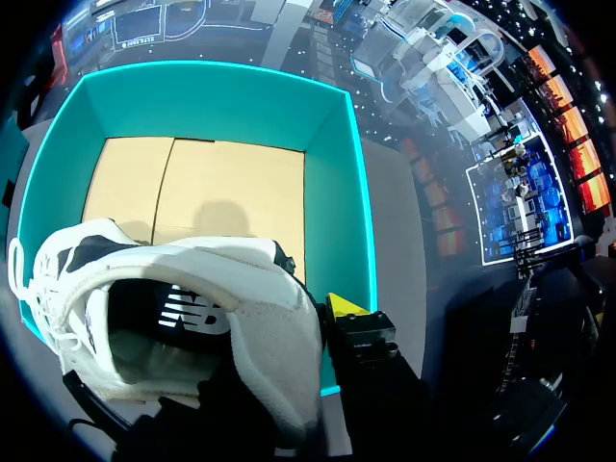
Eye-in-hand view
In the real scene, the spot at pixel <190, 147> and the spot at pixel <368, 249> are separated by 274 mm, point to point.
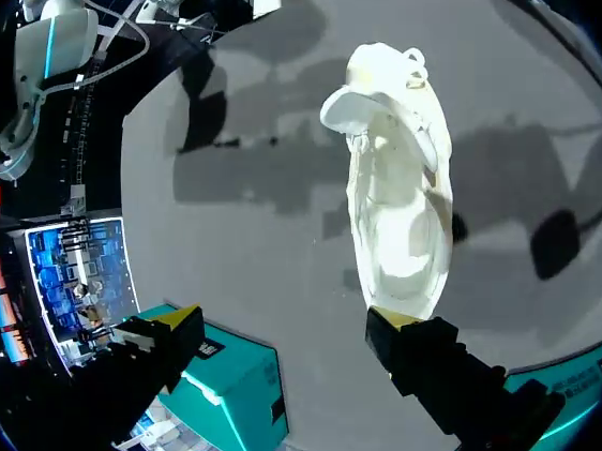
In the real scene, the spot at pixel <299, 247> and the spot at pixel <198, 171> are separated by 239 mm, point to point.
